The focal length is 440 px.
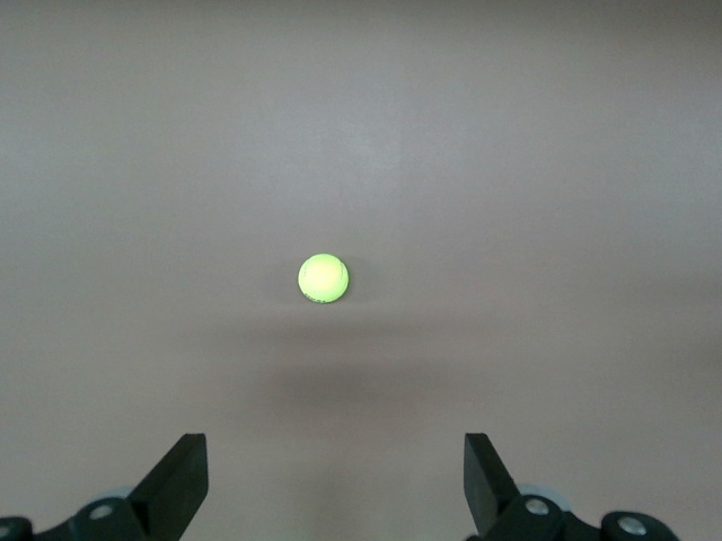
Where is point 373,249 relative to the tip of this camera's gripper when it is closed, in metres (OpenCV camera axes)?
(0.024, -0.099, 0.454)

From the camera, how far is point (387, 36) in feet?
1.912

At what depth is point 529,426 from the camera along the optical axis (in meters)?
0.652

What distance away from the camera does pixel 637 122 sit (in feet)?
1.967

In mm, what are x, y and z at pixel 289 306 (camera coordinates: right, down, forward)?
(-107, 44, 626)

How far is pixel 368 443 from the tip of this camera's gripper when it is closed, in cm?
52.4

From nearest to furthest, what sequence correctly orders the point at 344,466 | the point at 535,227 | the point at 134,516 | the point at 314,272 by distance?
the point at 134,516 → the point at 314,272 → the point at 535,227 → the point at 344,466

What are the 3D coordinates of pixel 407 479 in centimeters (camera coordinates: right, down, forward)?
(6.6, 31.0, 66.0)

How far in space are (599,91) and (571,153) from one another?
90mm

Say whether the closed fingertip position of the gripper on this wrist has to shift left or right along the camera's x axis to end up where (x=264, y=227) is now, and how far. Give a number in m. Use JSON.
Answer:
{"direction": "left", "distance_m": 0.130}

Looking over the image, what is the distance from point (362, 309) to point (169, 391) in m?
0.309

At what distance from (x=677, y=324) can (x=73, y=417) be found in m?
0.901

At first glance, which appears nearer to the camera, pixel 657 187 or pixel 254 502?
pixel 657 187

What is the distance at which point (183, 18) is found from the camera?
1.893 ft

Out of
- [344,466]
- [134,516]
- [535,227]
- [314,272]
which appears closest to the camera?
[134,516]

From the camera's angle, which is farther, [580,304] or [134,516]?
[580,304]

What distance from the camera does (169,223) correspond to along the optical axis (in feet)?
2.001

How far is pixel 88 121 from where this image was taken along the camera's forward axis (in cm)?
59.2

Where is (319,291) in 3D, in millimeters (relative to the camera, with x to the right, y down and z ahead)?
(-59, 21, 578)

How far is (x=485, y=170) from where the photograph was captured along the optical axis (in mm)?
606

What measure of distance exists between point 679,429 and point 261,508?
0.647 metres

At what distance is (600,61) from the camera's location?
1.934 feet

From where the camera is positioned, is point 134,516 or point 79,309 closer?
point 134,516

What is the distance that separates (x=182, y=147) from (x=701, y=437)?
87.3cm

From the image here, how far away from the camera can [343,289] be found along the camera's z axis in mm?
589

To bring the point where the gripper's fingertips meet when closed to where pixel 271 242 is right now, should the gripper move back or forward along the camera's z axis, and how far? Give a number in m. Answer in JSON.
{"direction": "forward", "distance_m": 0.451}

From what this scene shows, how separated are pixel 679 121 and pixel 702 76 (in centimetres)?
6.4
